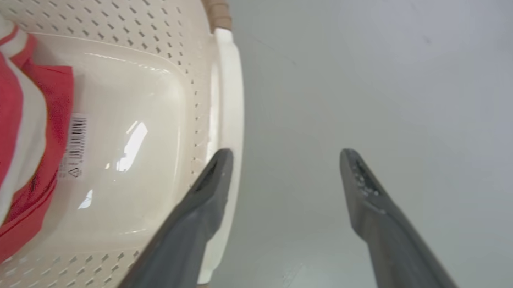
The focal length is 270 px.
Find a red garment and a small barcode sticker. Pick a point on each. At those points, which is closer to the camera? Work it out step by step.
Red garment: pixel (51, 79), depth ~ 20.5 cm
Small barcode sticker: pixel (71, 172), depth ~ 23.6 cm
Compare the depths: 20.5 < 23.6
Closer: red garment
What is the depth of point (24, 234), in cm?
20.5
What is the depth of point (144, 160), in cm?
25.6
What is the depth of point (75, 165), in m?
0.237
